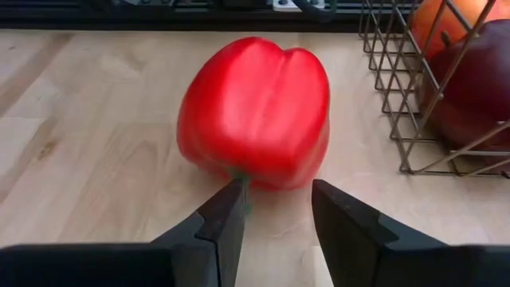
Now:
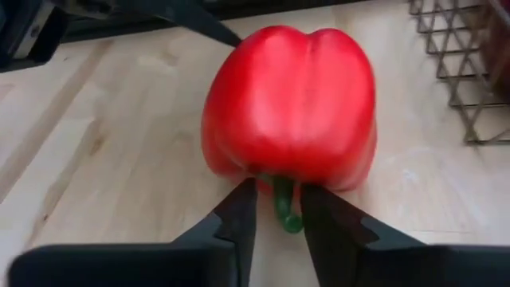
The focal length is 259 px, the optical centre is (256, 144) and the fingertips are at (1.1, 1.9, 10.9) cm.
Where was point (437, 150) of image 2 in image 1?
[377, 176]
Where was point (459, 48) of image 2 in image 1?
[400, 88]
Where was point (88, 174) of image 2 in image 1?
[37, 178]
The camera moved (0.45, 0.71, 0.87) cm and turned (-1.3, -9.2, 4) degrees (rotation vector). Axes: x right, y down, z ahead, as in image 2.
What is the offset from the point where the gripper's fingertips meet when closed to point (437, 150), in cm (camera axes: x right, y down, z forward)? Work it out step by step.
In image 1: (377, 176)
Lens distortion: small
Without the rotation = (377, 176) rotated by (1.3, 9.2, -4) degrees = (434, 162)
Parallax in y = 162 - 150 = 12 px
Pixels from centre = 162 - 144 = 18 px
Depth = (focal length * move down - pixels from centre * move ahead) / parallax = (259 * 0.71 - 18 * 0.87) / 12 = (183.89 - 15.66) / 12 = 168.23 / 12 = 14.0 cm
Right of the camera = (x - centre x) * depth / focal length = (437 - 256) * 14.0 / 259 = 9.8 cm
Down from the camera = (y - centre y) * depth / focal length = (150 - 144) * 14.0 / 259 = 0.3 cm
Offset = (right, down, depth) - fingertips = (9.8, 0.3, 14.0) - (1.1, 1.9, 10.9) = (8.7, -1.6, 3.1) cm
Between the fingers? no
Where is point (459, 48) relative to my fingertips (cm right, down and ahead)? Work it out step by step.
In image 1: (400, 88)
Lens distortion: small, but the parallax is too slight for a reliable depth
Estimated depth: about 17.9 cm
Right of the camera: about 14.2 cm
Down from the camera: about -6.8 cm
Offset = (right, down, depth) - fingertips = (14.2, -6.8, 17.9) - (1.1, 1.9, 10.9) = (13.1, -8.7, 7.0) cm
Between the fingers? no
